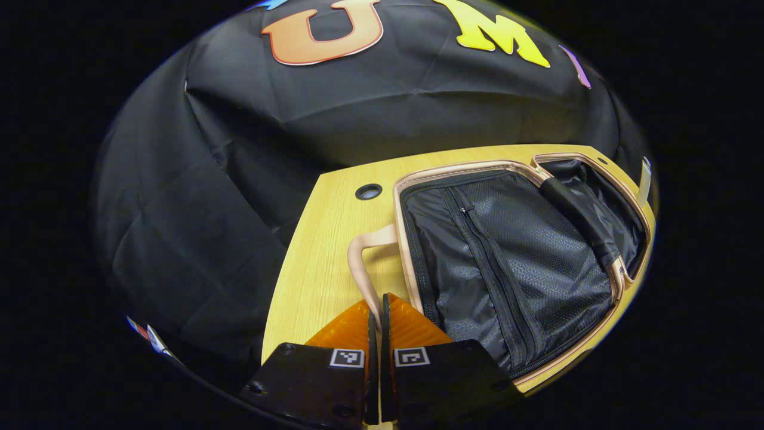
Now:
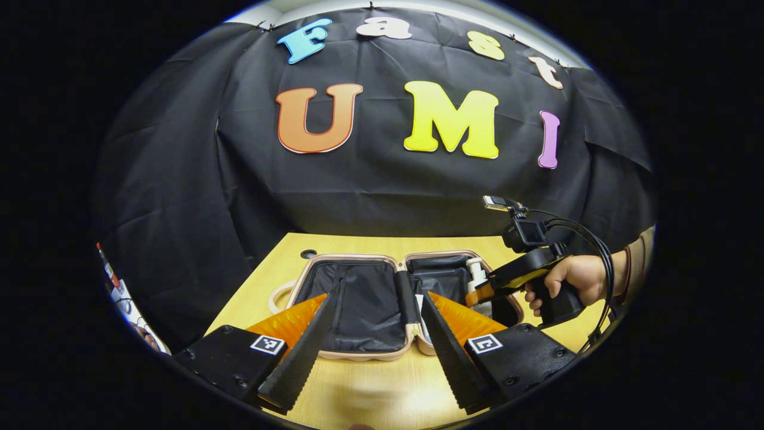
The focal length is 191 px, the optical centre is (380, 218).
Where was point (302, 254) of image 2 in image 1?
[358, 195]
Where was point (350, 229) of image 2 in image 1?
[413, 148]
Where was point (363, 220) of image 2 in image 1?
[429, 132]
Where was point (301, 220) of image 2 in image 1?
[335, 151]
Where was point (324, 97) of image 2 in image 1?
[330, 11]
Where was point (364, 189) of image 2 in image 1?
[425, 89]
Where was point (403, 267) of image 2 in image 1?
[546, 174]
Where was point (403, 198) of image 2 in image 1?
[476, 98]
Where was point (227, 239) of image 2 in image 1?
[236, 215]
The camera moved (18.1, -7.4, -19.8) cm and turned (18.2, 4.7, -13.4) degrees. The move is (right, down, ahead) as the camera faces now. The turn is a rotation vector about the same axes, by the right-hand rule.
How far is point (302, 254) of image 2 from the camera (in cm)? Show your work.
In image 1: (358, 195)
Lens distortion: too large to triangulate
Depth by eye ≈ 55.6 cm
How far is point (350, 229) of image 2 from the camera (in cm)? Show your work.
In image 1: (413, 148)
Lens distortion: too large to triangulate
Depth by eye ≈ 68.8 cm
